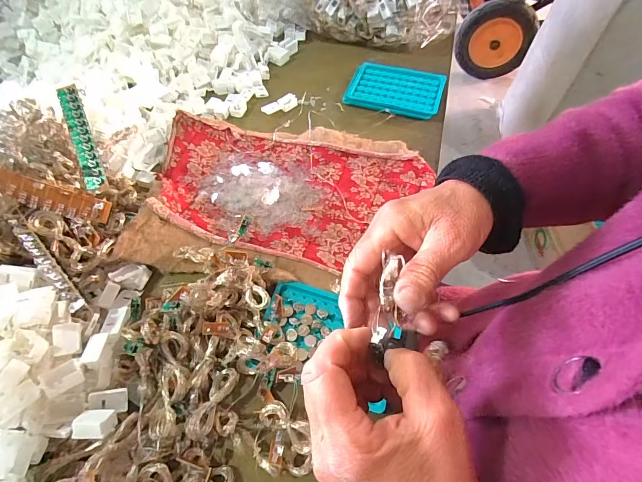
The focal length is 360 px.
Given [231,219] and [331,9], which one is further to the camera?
[331,9]

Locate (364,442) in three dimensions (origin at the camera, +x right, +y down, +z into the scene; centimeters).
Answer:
(2.2, 10.0, 18.0)

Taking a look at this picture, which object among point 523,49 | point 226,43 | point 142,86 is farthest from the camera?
point 523,49

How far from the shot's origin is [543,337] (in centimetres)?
24.8

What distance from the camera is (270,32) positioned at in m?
0.604

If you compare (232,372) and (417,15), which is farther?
(417,15)

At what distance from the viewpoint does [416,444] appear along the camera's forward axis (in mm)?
184

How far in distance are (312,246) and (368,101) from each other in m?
0.256

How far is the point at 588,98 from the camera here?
101.1 cm

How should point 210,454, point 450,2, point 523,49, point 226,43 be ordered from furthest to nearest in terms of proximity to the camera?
point 523,49, point 450,2, point 226,43, point 210,454

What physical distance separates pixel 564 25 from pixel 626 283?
1251 mm

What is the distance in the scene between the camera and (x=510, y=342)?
0.279m

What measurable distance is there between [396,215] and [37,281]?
1.019 ft

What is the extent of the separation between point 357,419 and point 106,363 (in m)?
0.219

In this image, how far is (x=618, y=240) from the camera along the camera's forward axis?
240mm

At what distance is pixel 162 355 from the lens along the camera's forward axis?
317 mm

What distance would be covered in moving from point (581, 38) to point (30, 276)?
1397 mm

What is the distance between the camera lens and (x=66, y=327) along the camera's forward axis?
0.956 ft

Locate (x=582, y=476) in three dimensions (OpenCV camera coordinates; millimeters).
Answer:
(132, 118, 182)

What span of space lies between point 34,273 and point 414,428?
32.5 cm

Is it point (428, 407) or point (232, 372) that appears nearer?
point (428, 407)

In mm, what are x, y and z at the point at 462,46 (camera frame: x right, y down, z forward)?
(624, -861, 1598)

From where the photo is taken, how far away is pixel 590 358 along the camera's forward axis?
0.702ft
